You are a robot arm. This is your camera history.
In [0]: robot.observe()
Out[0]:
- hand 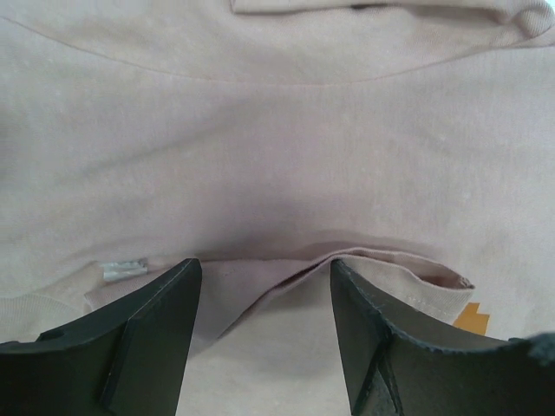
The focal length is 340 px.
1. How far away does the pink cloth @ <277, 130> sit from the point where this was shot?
Approximately 14.8 cm.
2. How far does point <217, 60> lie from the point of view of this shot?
Approximately 14.0 cm.
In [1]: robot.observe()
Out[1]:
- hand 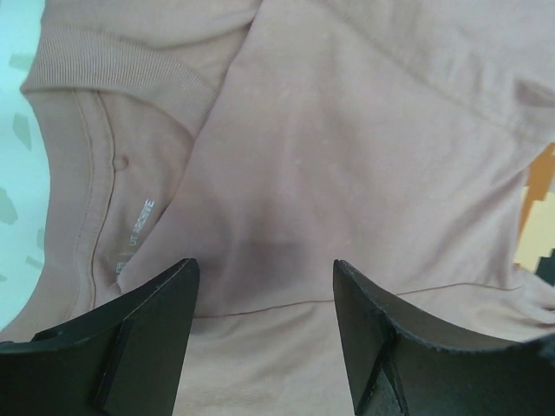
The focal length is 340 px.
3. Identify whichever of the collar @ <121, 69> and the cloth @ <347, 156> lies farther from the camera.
The cloth.
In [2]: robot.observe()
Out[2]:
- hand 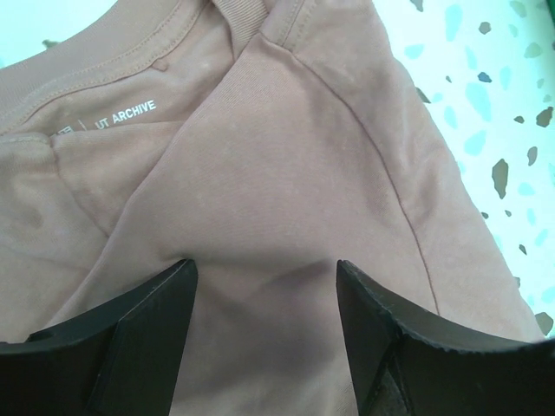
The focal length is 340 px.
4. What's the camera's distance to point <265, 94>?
Approximately 15.1 cm.
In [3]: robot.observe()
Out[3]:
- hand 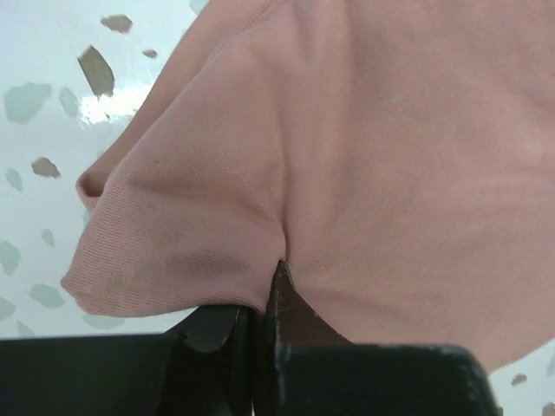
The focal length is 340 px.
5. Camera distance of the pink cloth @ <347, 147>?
Approximately 14.4 cm.
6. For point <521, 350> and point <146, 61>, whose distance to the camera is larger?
Point <521, 350>.
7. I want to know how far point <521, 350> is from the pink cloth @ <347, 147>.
Approximately 15.2 cm.
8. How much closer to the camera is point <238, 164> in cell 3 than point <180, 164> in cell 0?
3.0 cm.
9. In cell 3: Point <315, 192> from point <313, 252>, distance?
Approximately 2.7 cm.
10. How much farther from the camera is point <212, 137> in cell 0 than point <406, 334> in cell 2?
7.7 cm.
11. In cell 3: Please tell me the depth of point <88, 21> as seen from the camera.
Approximately 13.0 cm.
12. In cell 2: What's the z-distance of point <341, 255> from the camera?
Approximately 16.3 cm.
